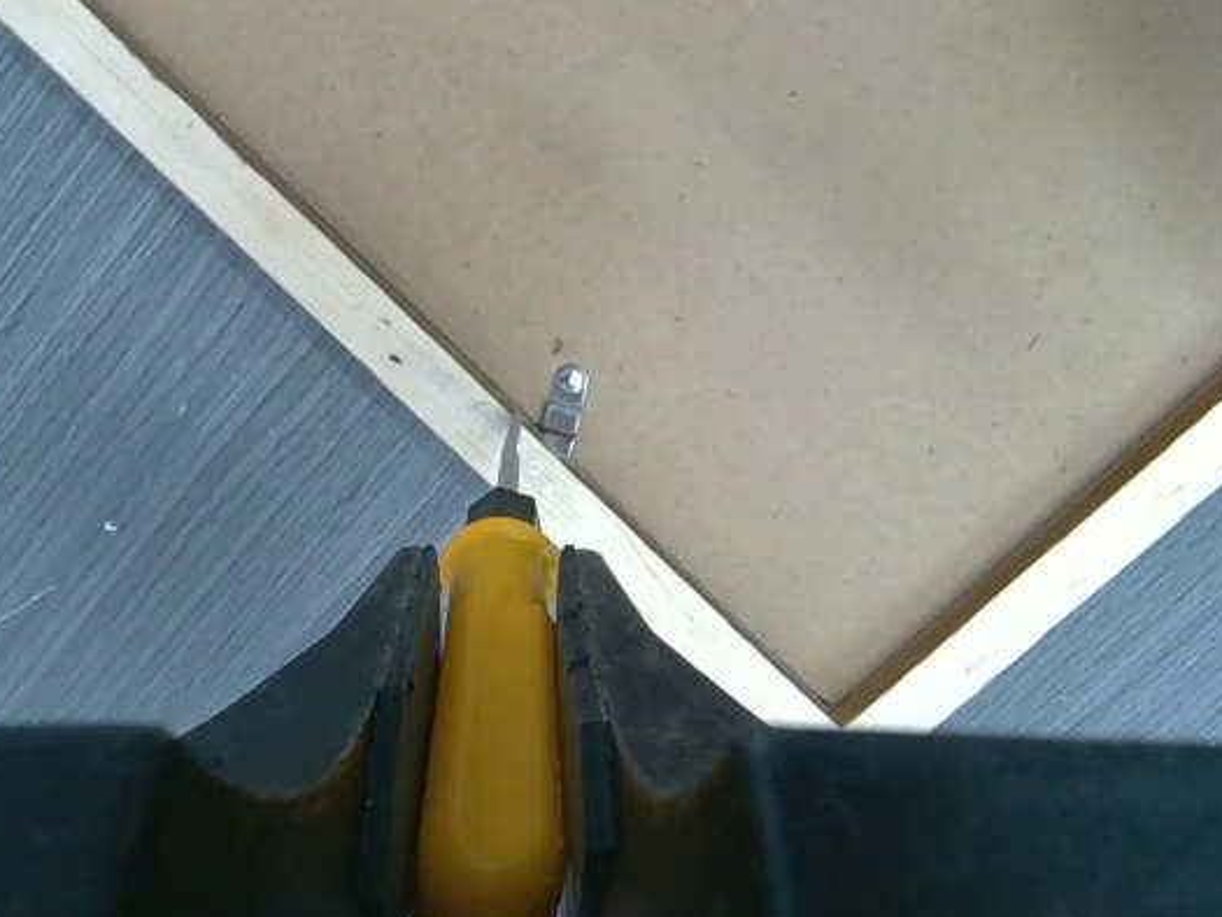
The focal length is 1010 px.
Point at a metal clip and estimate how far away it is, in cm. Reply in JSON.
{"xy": [571, 380], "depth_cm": 23.2}
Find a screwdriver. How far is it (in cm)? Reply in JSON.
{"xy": [489, 822], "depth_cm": 9.2}
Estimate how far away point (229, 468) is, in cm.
24.7
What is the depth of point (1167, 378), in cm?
22.4
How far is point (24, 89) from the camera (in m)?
0.230
